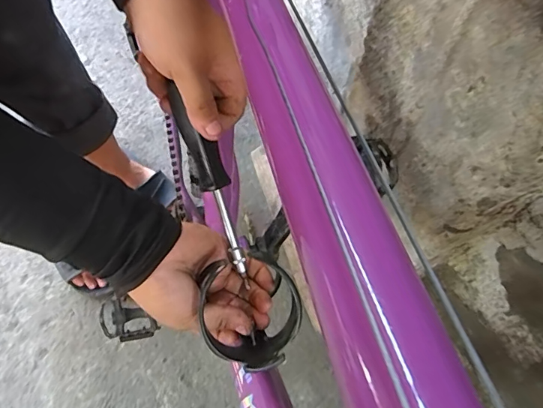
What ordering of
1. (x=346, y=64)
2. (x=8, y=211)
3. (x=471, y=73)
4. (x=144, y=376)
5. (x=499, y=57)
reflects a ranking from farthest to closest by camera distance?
(x=144, y=376) → (x=346, y=64) → (x=471, y=73) → (x=499, y=57) → (x=8, y=211)

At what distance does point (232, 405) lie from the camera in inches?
30.40

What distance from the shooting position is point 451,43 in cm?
33.2

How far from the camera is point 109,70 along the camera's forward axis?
110.4 centimetres

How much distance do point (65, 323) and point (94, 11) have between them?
2.741ft

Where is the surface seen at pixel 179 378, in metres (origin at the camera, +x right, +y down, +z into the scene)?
(-0.169, 0.321, 0.796)

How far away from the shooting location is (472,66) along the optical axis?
0.322 metres

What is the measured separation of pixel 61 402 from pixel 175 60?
0.748 metres

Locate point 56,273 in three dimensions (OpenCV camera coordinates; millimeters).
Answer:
(-434, 140, 872)

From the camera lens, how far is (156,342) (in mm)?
820

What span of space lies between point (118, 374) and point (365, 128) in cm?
62.8

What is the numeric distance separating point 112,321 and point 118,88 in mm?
636

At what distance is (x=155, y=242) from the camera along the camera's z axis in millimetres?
298

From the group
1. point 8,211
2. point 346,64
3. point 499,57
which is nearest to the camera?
point 8,211

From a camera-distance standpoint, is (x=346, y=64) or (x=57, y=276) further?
(x=57, y=276)

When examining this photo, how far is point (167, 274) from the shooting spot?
1.005 ft

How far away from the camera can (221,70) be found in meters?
0.292

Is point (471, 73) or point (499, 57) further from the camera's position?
point (471, 73)

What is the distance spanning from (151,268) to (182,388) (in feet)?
1.882

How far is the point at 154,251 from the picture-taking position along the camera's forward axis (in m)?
0.299

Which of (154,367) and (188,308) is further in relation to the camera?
(154,367)

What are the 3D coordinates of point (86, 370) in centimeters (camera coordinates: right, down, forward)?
(-34.4, 31.0, 80.3)

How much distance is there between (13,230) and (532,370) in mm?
614
